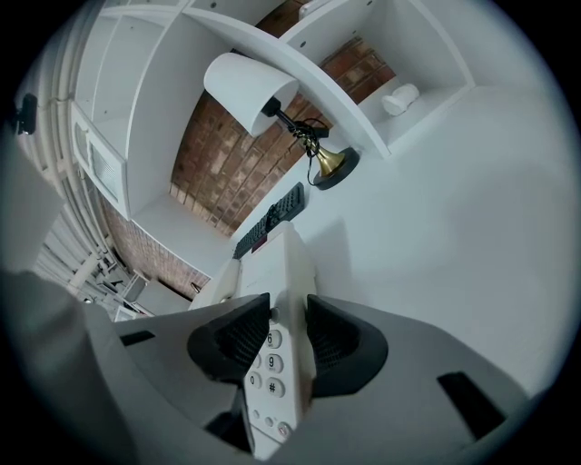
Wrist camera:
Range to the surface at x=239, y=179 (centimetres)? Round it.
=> Roughly 58 centimetres.
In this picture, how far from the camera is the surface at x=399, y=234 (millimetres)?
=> The depth is 124 millimetres.
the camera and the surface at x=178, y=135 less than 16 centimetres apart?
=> No
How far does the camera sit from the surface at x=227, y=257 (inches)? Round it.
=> Roughly 26 inches.
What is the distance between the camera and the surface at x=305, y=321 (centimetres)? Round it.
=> That's 11 centimetres.
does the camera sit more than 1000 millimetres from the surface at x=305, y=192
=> No
